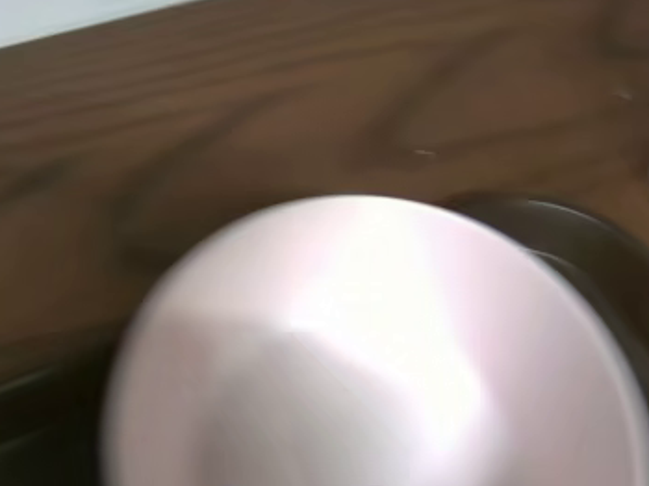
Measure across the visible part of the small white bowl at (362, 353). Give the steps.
Physical size ≈ 12.4 cm
Edge pixels: (106, 420), (648, 420)
Size in the image = 648 - 106 = 542 px
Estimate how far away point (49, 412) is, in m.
0.175
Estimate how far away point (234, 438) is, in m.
0.155
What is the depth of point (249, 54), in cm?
25.2
